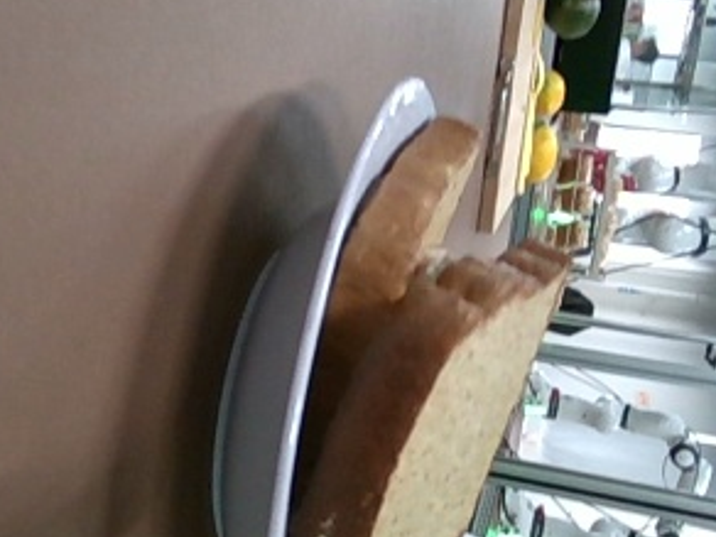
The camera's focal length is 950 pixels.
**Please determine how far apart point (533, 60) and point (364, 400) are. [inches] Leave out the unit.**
36.6

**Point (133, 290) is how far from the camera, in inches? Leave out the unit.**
7.9

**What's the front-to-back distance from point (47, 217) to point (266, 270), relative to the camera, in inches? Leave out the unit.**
4.6

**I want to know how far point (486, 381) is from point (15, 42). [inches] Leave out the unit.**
6.8

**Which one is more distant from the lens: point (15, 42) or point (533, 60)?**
point (533, 60)

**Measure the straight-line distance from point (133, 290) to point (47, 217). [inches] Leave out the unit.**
1.6

